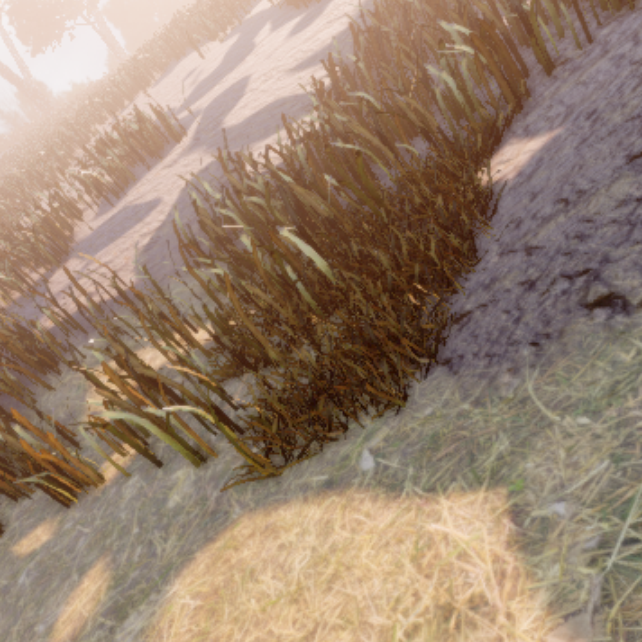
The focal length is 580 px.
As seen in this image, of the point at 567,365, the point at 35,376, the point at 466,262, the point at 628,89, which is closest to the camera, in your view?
the point at 567,365

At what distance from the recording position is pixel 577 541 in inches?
90.7

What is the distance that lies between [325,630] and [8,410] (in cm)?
911

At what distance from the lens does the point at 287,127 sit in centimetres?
1078

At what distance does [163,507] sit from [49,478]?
268 cm

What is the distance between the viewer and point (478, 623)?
2.30 metres

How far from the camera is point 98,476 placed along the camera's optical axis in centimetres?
683

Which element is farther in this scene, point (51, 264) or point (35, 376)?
point (51, 264)

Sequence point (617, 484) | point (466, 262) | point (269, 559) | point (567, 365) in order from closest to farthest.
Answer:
point (617, 484) < point (567, 365) < point (269, 559) < point (466, 262)

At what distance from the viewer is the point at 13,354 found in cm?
1096

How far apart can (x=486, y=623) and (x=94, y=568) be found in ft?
14.2

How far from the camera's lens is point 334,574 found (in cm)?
311

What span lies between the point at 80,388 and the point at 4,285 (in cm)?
975

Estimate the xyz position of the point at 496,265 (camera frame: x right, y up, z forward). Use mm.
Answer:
(1385, 397, 4632)

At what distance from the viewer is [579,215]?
4.38 m

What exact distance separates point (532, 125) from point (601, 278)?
3355 millimetres

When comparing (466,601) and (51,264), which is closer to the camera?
(466,601)

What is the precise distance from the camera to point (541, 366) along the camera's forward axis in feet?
11.0

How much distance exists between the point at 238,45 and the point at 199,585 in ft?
69.0

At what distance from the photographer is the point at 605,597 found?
204 cm

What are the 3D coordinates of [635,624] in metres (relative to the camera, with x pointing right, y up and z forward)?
(1.14, -1.10, 1.90)

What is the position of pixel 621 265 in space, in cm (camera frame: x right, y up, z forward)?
(184, 31, 359)
